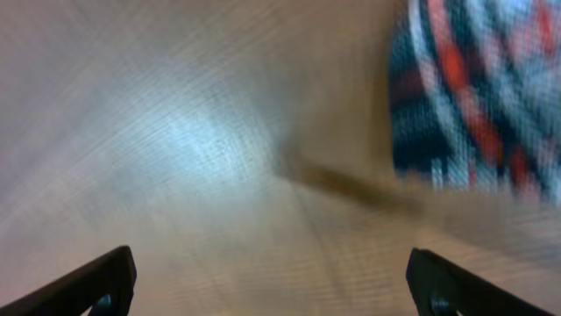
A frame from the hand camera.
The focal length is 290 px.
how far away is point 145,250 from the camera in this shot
7.2in
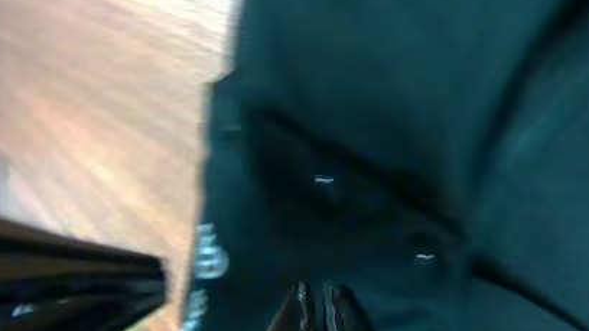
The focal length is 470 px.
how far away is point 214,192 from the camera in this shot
8.0in
